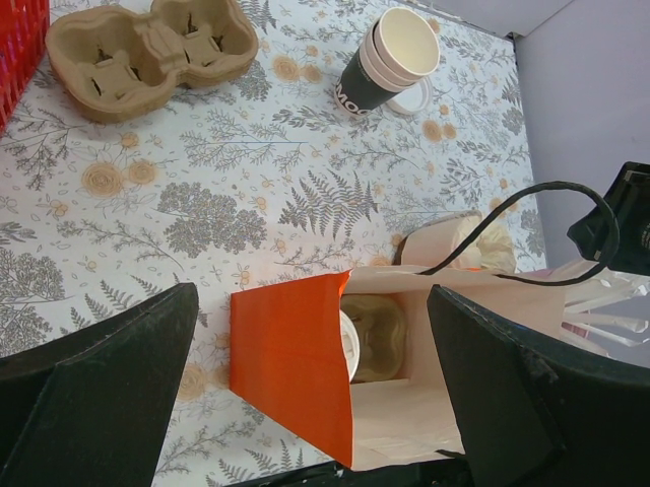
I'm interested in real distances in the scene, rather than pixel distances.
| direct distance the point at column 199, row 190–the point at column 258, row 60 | 0.207m. |
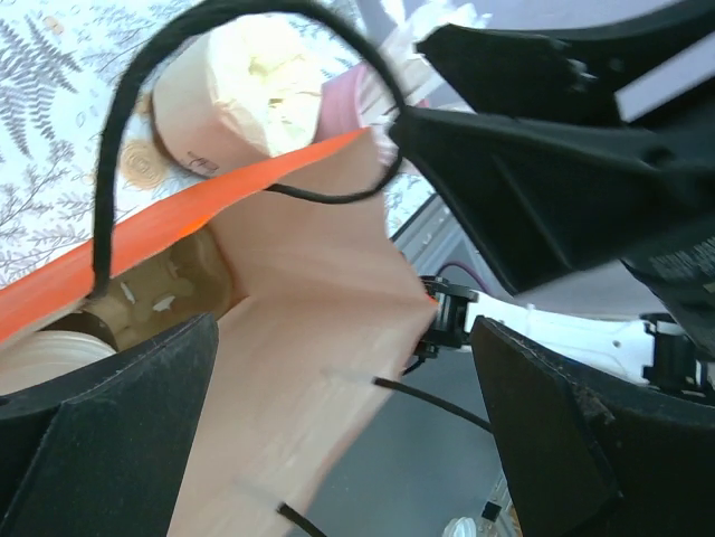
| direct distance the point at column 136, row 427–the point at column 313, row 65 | 0.356m. |
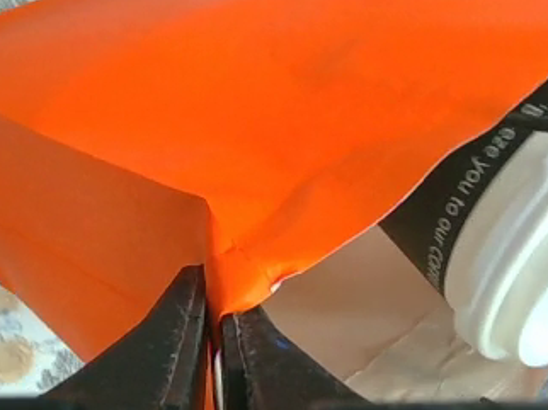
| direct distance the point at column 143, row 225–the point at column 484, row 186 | 0.087m. |
